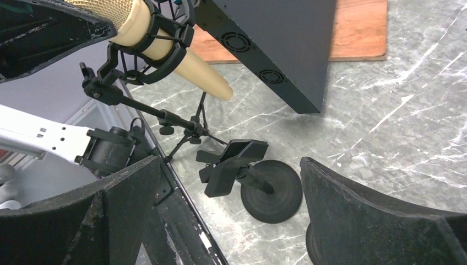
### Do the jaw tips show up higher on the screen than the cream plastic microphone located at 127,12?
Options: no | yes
no

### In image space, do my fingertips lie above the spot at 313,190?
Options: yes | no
yes

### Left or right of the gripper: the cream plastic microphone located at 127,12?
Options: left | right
left

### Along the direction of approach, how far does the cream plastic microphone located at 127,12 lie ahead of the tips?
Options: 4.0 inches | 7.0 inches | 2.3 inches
4.0 inches

